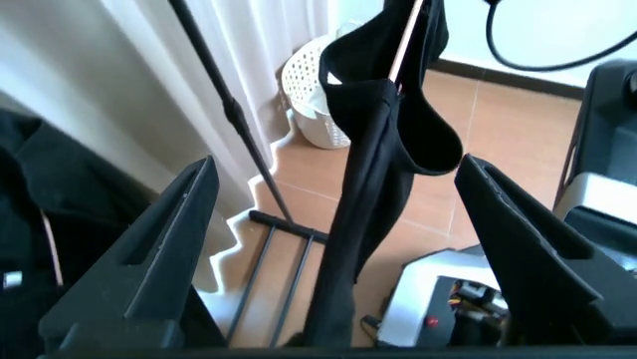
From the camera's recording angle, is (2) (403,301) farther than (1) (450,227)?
No

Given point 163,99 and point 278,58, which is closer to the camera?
point 163,99

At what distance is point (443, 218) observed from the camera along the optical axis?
1315mm

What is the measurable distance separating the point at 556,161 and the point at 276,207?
1230mm

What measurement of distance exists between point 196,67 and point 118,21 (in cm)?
21.9

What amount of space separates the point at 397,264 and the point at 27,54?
1.193 meters

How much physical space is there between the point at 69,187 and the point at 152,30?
367 millimetres

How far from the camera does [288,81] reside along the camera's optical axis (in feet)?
4.262

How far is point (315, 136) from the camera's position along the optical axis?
1436 millimetres

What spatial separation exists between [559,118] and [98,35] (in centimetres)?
174.3

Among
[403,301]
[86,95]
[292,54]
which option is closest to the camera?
[86,95]

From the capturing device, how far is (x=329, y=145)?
145.8 cm

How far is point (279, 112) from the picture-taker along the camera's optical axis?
4.464ft

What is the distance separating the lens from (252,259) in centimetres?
132.2

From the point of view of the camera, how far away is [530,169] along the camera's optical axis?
1.362 meters

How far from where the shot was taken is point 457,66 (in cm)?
153.5

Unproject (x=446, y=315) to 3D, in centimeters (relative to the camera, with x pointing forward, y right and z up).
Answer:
(93.4, 39.1, -40.3)

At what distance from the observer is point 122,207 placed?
472 millimetres

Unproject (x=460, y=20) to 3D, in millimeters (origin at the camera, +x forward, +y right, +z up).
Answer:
(1321, 611, 659)

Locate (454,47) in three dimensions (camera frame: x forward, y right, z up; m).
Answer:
(1.450, 0.642, 0.599)

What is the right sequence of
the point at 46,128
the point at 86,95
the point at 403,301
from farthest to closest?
the point at 403,301
the point at 86,95
the point at 46,128

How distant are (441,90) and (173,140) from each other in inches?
51.39
